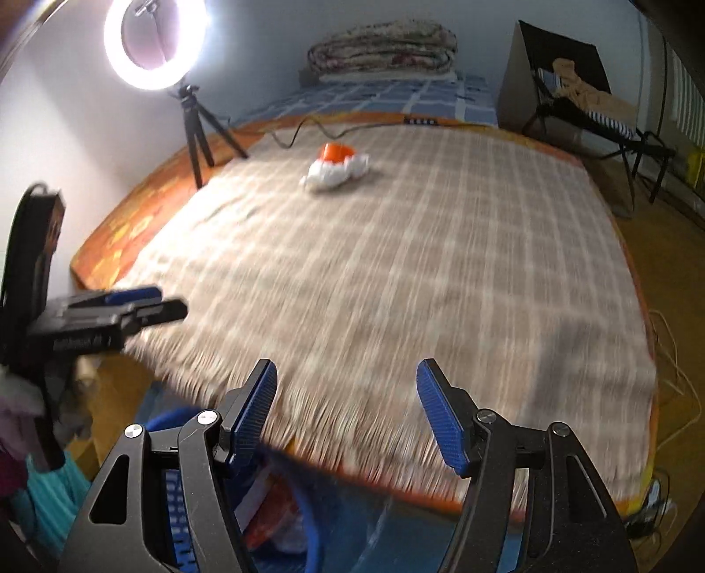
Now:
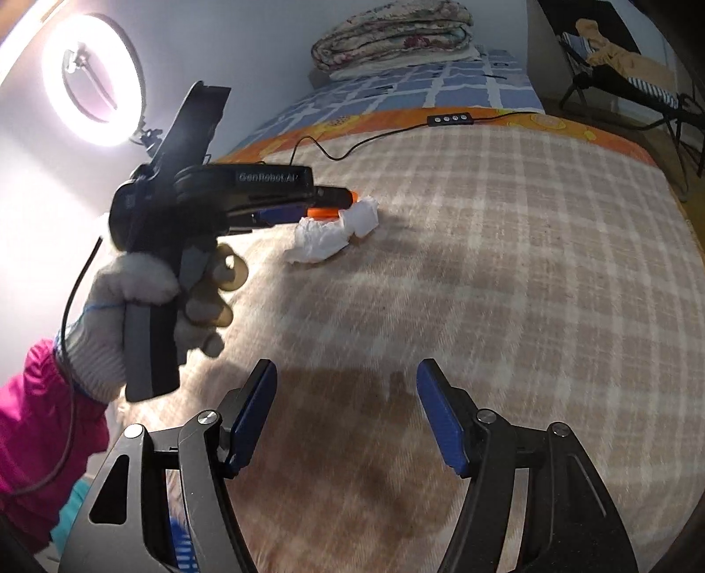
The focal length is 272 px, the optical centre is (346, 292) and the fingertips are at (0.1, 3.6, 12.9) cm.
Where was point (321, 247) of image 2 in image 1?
[330, 178]
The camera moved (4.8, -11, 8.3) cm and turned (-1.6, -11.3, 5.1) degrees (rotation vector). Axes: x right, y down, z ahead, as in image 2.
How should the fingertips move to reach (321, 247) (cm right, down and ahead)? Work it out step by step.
Match in image 1: (330, 178)
Lens distortion: too large to triangulate
Depth by eye ≈ 21.6 cm
Right of the camera = (x − centre x) × depth ÷ focal length = (321 − 346) × 21.6 ÷ 272 = -2.0 cm
Down from the camera = (y − centre y) × depth ÷ focal length = (247 − 292) × 21.6 ÷ 272 = -3.6 cm
Offset = (right, down, depth) − fingertips = (-2.0, -3.6, 21.6) − (0.1, 3.6, 12.9) = (-2.1, -7.2, 8.7) cm
Is that point where the fingertips would close? no
